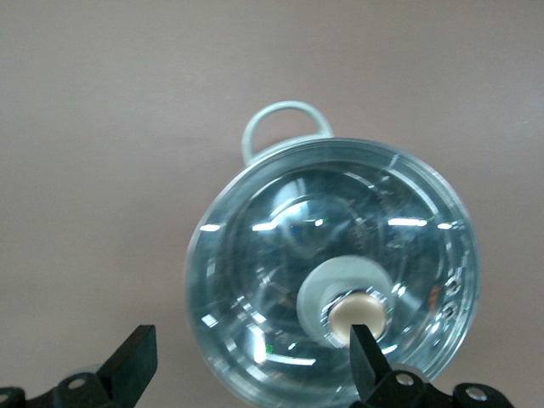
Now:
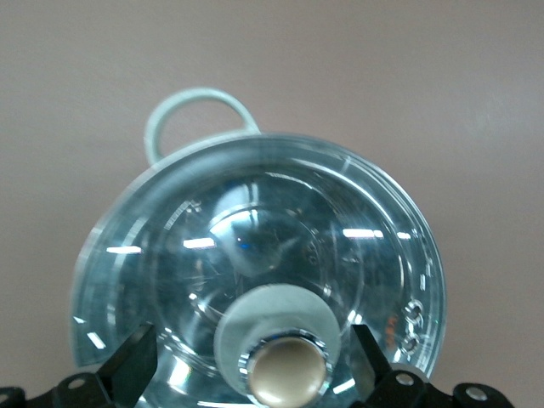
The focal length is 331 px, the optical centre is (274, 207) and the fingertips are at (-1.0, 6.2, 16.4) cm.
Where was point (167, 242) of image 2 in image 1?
[240, 227]
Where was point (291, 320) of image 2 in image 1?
[359, 281]
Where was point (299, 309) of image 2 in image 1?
[364, 273]
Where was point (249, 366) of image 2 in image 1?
[330, 313]
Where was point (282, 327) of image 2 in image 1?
[353, 286]
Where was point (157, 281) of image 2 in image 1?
[233, 261]
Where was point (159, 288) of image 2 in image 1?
[234, 266]
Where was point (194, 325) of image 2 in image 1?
[261, 297]
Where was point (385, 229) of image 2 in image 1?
[427, 219]
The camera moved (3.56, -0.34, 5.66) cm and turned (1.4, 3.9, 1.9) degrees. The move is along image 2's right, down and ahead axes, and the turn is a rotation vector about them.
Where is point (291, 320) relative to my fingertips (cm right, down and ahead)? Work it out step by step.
Match in image 1: (359, 281)
Lens distortion: small
With the camera's turn undone = (359, 281) rotated by (-1.4, -3.9, -1.9) degrees = (338, 286)
Parallax in x = 338 - 291 = 47 px
Pixels from centre = 338 - 274 = 64 px
Depth = (focal length × move right - pixels from centre × move ahead) / parallax = (331 × 3.56 - 64 × 5.66) / 47 = (1178.36 - 362.24) / 47 = 816.12 / 47 = 17.4 cm
Right of the camera = (x - centre x) × depth / focal length = (291 - 274) × 17.4 / 331 = 0.9 cm
Down from the camera = (y - centre y) × depth / focal length = (320 - 207) × 17.4 / 331 = 5.9 cm
Offset = (right, down, depth) - fingertips = (0.9, 5.9, 17.4) - (-1.0, 6.2, 16.4) = (1.9, -0.3, 1.0) cm
Between the fingers? maybe
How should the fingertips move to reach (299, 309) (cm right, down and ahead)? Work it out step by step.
Match in image 1: (364, 273)
Lens distortion: small
With the camera's turn undone = (364, 273) rotated by (-1.4, -3.9, -1.9) degrees = (343, 278)
Parallax in x = 343 - 299 = 44 px
Pixels from centre = 343 - 274 = 69 px
Depth = (focal length × move right - pixels from centre × move ahead) / parallax = (331 × 3.56 - 69 × 5.66) / 44 = (1178.36 - 390.54) / 44 = 787.82 / 44 = 17.9 cm
Right of the camera = (x - centre x) × depth / focal length = (299 - 274) × 17.9 / 331 = 1.4 cm
Down from the camera = (y - centre y) × depth / focal length = (309 - 207) × 17.9 / 331 = 5.5 cm
Offset = (right, down, depth) - fingertips = (1.4, 5.5, 17.9) - (-1.0, 6.2, 16.4) = (2.4, -0.7, 1.5) cm
Between the fingers? no
